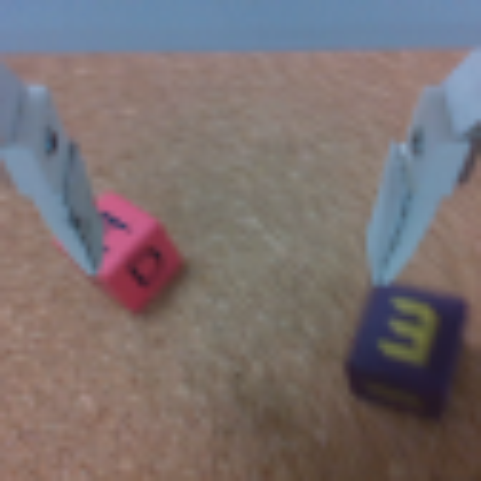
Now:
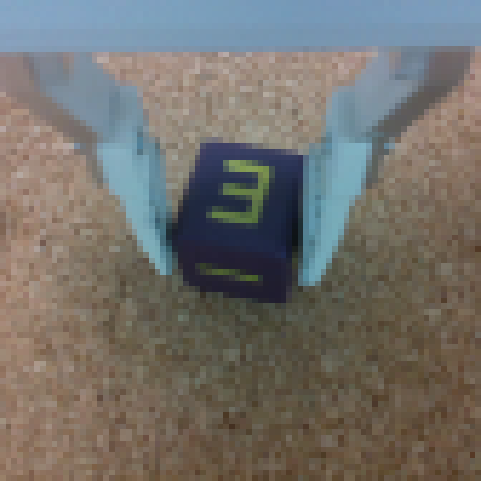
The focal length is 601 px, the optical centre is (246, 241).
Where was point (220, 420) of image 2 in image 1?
out of view
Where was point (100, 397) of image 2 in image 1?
[216, 434]
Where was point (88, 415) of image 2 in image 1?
[205, 444]
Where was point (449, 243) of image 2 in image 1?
out of view
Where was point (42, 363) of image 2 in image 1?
[186, 392]
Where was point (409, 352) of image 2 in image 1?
out of view
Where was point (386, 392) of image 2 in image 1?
out of view
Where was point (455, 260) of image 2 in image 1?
out of view
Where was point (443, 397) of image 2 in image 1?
out of view
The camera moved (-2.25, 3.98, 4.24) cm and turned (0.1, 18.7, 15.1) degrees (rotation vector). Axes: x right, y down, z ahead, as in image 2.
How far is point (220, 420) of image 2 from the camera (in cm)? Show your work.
In image 1: out of view, so can't triangulate
Estimated depth ≈ 17.7 cm
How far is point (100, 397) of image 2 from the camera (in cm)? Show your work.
In image 1: (216, 434)
Lens distortion: small
With the camera's turn undone = (216, 434) rotated by (-0.1, -18.7, -15.1) degrees = (68, 474)
Parallax in y = 474 − 397 = 77 px
Pixels from centre = 474 − 241 = 233 px
Depth = (focal length × move down − pixels from centre × move ahead) ÷ parallax = (601 × 3.98 − 233 × 4.24) ÷ 77 = (2391.98 − 987.92) ÷ 77 = 1404.06 ÷ 77 = 18.2 cm
